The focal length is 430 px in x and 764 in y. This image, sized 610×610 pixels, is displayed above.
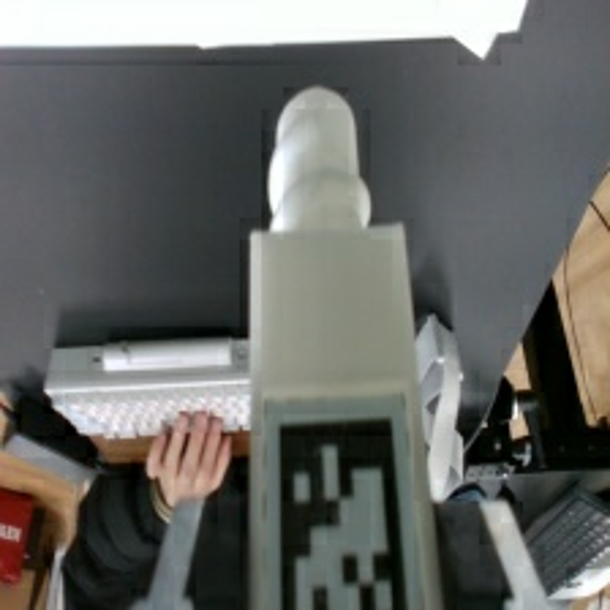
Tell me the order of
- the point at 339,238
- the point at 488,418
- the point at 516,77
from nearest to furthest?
the point at 339,238 → the point at 516,77 → the point at 488,418

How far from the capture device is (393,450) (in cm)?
7.4

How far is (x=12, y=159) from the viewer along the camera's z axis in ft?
1.240

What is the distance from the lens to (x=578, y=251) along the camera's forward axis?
1615mm

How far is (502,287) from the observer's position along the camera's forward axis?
1.639 ft

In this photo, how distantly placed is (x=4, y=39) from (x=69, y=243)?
168 mm

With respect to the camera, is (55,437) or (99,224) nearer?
(99,224)

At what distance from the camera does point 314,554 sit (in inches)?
2.76

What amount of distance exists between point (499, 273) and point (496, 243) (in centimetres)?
3.4

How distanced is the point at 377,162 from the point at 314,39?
12.1 cm

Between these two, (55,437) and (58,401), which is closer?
(58,401)

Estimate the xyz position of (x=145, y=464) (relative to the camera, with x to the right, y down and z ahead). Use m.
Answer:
(-0.257, 0.145, 0.677)

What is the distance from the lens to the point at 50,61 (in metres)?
0.331

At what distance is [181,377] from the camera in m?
0.521

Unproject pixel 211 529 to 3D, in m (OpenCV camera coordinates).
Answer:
(-0.018, 0.024, 0.079)

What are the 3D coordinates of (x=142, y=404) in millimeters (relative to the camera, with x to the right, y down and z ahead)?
(-209, 74, 541)

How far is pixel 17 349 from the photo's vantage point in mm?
528

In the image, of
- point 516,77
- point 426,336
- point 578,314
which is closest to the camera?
point 516,77

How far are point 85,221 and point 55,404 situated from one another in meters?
0.175

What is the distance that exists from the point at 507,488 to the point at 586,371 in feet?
5.218

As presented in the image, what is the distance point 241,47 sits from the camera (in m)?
0.331

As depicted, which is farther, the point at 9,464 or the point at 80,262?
the point at 9,464

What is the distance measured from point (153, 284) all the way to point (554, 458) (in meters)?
0.758
